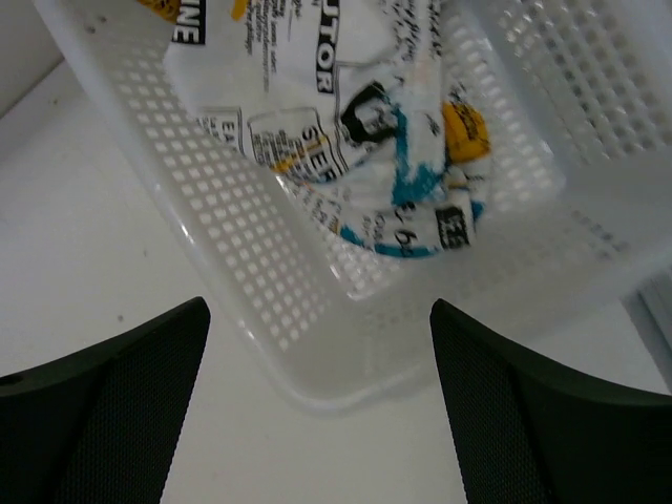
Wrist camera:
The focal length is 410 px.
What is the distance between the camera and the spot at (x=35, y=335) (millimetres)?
approximately 414 millimetres

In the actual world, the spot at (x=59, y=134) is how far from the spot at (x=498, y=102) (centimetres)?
approximately 36.5 centimetres

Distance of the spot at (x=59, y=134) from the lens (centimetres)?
approximately 36.0 centimetres

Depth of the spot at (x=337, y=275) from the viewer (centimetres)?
approximately 33.6 centimetres

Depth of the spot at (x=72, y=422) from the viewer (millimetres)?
approximately 72 millimetres

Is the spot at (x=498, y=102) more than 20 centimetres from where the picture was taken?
yep

